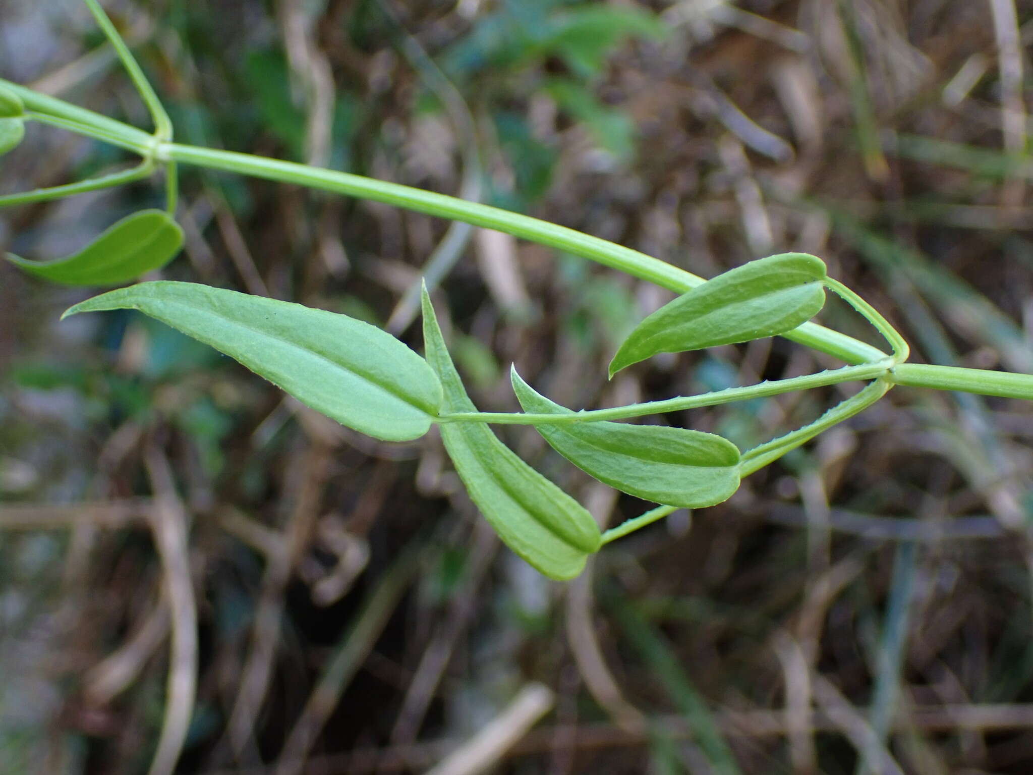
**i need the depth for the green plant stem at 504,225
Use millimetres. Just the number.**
126

